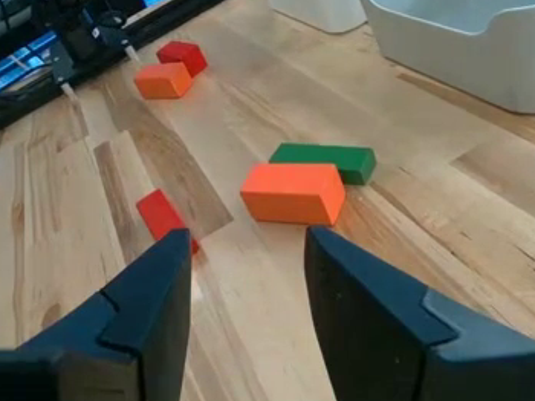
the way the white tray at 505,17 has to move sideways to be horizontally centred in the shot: left.
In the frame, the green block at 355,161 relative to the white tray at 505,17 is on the left.
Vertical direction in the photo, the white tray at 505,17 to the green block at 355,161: down.
